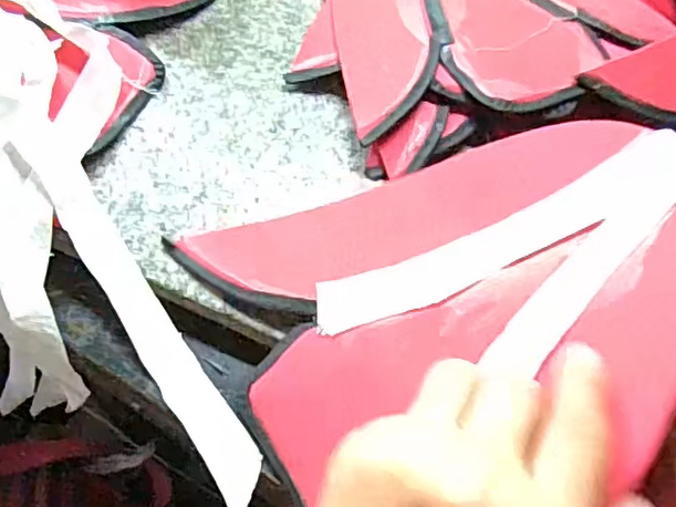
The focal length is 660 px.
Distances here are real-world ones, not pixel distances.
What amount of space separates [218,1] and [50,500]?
1.272 ft

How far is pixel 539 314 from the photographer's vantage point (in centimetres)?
27.5

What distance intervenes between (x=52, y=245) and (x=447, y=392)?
0.740 feet

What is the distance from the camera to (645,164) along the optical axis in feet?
0.90

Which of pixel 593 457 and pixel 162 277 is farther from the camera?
pixel 162 277

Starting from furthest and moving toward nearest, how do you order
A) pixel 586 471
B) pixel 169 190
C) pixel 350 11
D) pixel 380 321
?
pixel 350 11 > pixel 169 190 > pixel 380 321 > pixel 586 471

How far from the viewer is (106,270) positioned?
33.2 centimetres

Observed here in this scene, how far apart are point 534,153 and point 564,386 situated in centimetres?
11.8

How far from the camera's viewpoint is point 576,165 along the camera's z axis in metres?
0.30

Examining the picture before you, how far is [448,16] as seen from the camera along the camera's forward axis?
415mm

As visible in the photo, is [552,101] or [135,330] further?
[552,101]

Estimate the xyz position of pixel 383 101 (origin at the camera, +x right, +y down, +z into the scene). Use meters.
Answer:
(0.025, -0.087, 0.378)

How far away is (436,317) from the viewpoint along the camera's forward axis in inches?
11.79

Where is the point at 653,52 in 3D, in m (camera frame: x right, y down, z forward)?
(0.184, -0.119, 0.407)

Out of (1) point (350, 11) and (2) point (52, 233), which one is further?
(1) point (350, 11)

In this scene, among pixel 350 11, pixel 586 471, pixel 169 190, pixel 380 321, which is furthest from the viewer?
pixel 350 11

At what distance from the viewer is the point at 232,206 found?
36.3cm

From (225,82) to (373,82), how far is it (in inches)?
3.63

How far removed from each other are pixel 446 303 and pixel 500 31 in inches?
7.88

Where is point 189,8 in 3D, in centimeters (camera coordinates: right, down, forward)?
(-10.0, -16.4, 43.0)

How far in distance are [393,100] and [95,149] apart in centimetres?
17.1

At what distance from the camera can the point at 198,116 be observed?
389 millimetres

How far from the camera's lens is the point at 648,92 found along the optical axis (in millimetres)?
402
